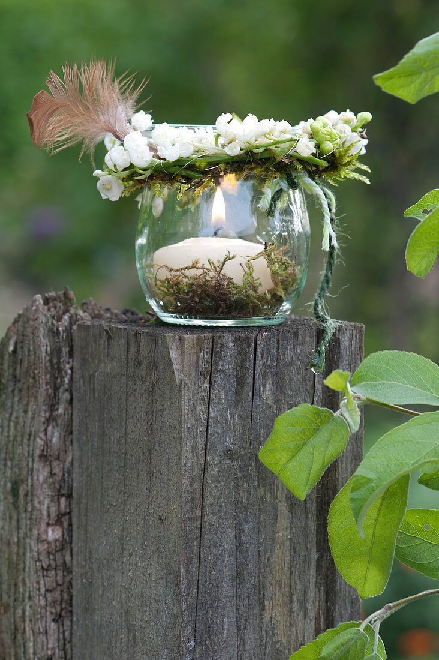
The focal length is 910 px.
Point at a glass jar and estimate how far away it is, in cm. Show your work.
Location: (222, 253)
Opposite edges: (136, 252), (307, 255)
Size in the image = √((307 - 136)² + (255 - 252)²) = 171 px
Real size ≈ 8.0 cm
Depth = focal length × real size / size in the image = 910 × 8.0 / 171 = 42.6 cm
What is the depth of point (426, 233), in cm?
33.2
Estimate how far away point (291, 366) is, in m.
0.424
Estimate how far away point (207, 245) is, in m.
0.414
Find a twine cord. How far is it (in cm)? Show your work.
Location: (327, 245)
Opposite edges: (305, 174), (321, 372)
Size in the image = √((321 - 305)² + (372 - 174)²) = 199 px
Real size ≈ 9.3 cm
Depth = focal length × real size / size in the image = 910 × 9.3 / 199 = 42.5 cm
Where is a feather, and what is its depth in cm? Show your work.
Location: (83, 107)
Opposite edges: (31, 129), (143, 80)
Size in the image = √((143 - 31)² + (129 - 80)²) = 122 px
Real size ≈ 5.9 cm
Depth = focal length × real size / size in the image = 910 × 5.9 / 122 = 44.0 cm
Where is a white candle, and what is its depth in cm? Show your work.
Location: (215, 255)
Opposite edges: (154, 253), (267, 264)
Size in the image = √((267 - 154)² + (264 - 253)²) = 114 px
Real size ≈ 5.2 cm
Depth = focal length × real size / size in the image = 910 × 5.2 / 114 = 41.5 cm
